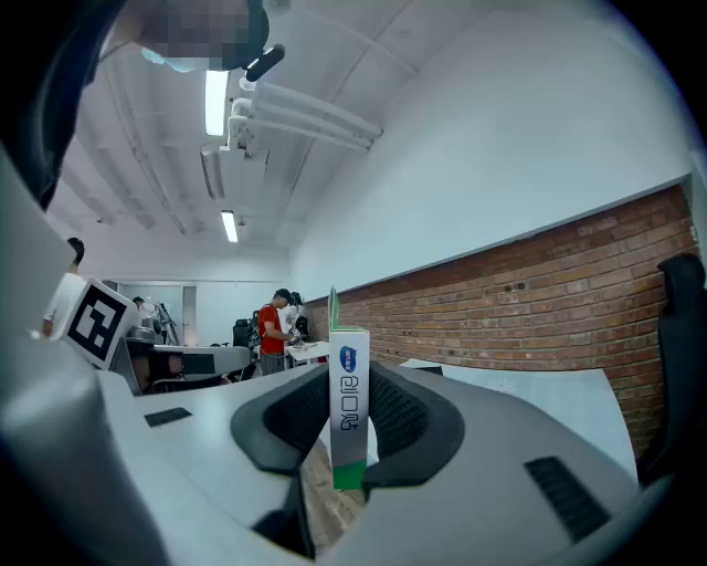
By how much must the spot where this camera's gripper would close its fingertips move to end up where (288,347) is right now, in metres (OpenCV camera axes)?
(-0.806, 0.784, 1.846)

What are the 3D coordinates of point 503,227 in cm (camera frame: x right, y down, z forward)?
(69.3, -25.1, 59.9)

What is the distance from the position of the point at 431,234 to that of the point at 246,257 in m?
4.318

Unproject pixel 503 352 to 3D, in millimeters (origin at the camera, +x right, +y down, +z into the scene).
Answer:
(799, 377, 673)

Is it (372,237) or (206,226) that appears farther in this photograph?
(206,226)

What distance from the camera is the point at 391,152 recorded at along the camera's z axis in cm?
116.6

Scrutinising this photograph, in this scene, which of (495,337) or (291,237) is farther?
(291,237)

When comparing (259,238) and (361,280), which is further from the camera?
(259,238)

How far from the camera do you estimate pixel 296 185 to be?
7.308 feet

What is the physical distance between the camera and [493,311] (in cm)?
74.4

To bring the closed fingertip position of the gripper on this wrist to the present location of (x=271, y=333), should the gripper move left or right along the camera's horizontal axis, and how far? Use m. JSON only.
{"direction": "left", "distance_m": 0.848}

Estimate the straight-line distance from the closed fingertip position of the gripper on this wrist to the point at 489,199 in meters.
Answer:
0.968

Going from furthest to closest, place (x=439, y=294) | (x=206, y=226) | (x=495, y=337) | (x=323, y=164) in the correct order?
(x=206, y=226), (x=323, y=164), (x=439, y=294), (x=495, y=337)

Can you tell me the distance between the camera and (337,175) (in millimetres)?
1986

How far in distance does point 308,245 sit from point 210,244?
283.0 centimetres

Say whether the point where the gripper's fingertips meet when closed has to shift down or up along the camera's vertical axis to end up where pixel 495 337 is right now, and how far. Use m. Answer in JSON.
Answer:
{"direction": "down", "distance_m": 0.252}

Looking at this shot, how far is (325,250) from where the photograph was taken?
7.498ft

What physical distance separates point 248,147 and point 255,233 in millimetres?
2585

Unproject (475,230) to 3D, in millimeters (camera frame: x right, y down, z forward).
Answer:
(618, -258, 715)

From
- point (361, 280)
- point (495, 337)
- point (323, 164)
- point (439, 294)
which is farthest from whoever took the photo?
point (323, 164)

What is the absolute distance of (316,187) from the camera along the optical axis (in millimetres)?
2331

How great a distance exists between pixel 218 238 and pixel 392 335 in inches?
178.49

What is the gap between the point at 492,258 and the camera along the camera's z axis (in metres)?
0.751

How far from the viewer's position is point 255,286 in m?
3.825

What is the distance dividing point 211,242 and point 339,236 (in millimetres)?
3738

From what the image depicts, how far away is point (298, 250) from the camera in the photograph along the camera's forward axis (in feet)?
11.427

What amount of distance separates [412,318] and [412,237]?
60.7 cm
